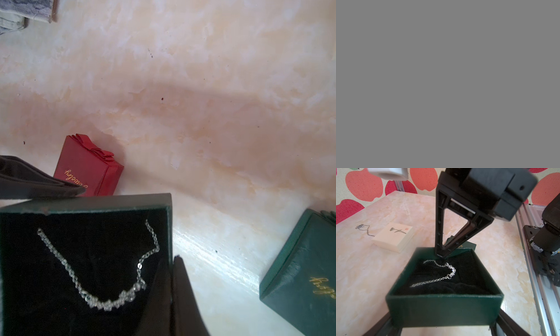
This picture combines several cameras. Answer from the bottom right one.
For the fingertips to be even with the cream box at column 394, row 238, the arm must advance 206 mm.
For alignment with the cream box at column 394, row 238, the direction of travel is left.
